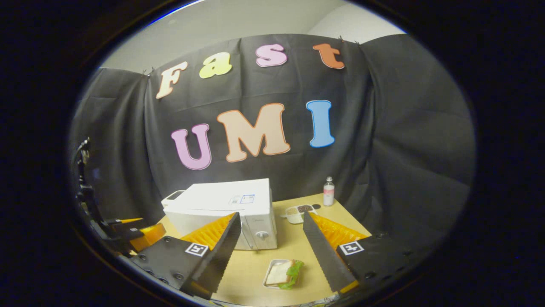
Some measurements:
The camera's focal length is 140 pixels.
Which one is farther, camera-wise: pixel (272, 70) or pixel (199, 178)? pixel (199, 178)
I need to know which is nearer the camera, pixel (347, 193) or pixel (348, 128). pixel (348, 128)
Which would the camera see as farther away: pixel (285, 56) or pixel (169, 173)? pixel (169, 173)
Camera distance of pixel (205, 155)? around 733 mm
